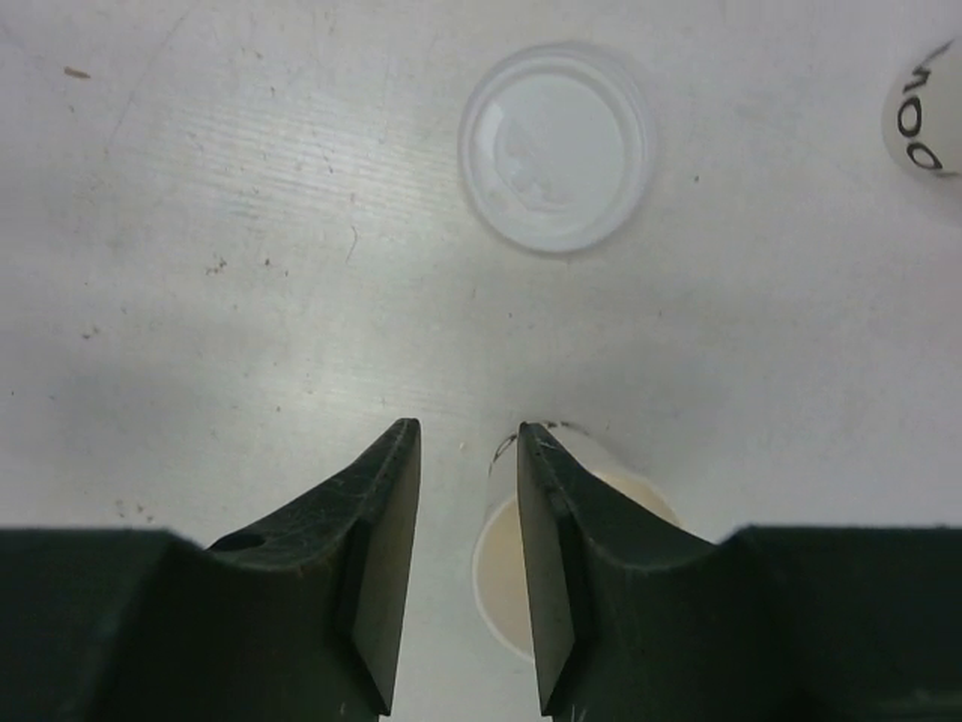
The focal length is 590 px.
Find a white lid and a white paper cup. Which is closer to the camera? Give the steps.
White lid: at (556, 149), depth ≈ 29.2 cm
White paper cup: at (499, 582), depth ≈ 23.8 cm
Depths: 23.8 < 29.2
Answer: white paper cup
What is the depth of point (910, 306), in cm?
32.5
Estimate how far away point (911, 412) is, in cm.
33.8
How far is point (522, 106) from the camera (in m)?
0.291
